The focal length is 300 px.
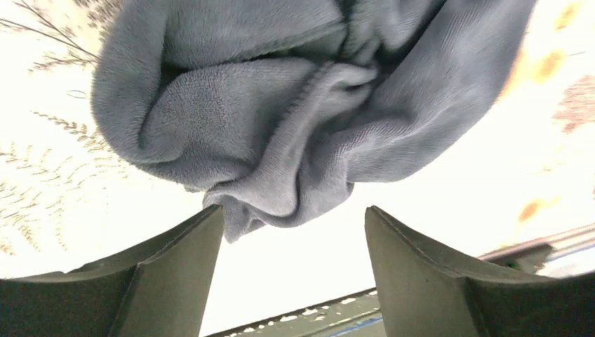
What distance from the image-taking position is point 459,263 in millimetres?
77

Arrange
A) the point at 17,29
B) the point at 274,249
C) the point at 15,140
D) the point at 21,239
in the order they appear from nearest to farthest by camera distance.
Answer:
the point at 17,29 < the point at 15,140 < the point at 21,239 < the point at 274,249

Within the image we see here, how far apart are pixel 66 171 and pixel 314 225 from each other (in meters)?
0.175

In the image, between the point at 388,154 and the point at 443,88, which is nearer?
the point at 443,88

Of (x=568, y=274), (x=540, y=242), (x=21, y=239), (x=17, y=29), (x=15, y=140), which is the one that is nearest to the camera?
(x=17, y=29)

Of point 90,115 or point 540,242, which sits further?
point 540,242

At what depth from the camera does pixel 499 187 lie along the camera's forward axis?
326 mm

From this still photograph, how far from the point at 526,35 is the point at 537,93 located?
65 millimetres

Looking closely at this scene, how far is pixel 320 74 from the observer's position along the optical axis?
0.154 meters

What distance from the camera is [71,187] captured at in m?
0.171

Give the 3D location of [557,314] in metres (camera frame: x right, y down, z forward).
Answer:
(0.038, 0.021, 0.044)

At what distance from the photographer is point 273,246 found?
0.254 metres

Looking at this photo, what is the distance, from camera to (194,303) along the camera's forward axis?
0.354ft

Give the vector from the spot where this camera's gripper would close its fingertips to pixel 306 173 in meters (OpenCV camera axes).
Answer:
(0.007, -0.018, 0.029)

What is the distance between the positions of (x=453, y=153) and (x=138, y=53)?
0.255m

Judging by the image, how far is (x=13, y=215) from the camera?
0.551 feet

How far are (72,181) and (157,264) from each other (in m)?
0.128

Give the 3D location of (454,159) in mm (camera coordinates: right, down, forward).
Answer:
(142, -10, 275)

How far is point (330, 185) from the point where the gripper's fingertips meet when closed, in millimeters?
39

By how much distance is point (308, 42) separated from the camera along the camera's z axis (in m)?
0.153

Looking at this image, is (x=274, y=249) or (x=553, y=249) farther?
(x=553, y=249)

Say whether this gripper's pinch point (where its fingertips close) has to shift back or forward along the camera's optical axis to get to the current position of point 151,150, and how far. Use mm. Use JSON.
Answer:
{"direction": "back", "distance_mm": 20}

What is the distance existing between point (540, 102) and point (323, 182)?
238 mm

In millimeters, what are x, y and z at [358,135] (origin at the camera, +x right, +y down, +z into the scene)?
(33, -20, 170)

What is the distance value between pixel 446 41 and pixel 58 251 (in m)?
0.259

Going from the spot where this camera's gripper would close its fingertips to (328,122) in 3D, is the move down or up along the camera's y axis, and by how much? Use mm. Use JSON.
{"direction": "up", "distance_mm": 48}

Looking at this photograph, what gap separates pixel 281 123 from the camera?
0.157 meters
